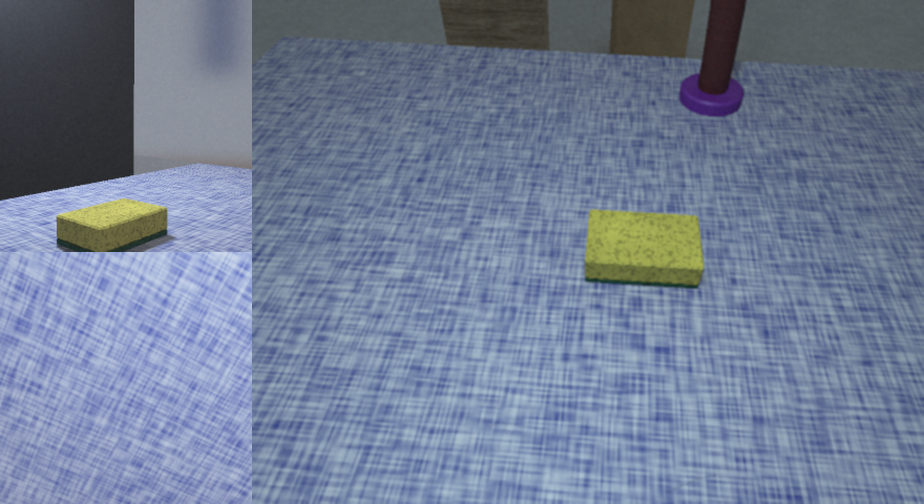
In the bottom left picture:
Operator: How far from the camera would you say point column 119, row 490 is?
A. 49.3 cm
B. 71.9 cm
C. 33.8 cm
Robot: A.
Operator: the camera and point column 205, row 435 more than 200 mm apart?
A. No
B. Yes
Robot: B.
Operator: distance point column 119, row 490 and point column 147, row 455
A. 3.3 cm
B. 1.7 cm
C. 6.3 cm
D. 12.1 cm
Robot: C.
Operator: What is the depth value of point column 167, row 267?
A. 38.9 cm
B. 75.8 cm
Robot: A.
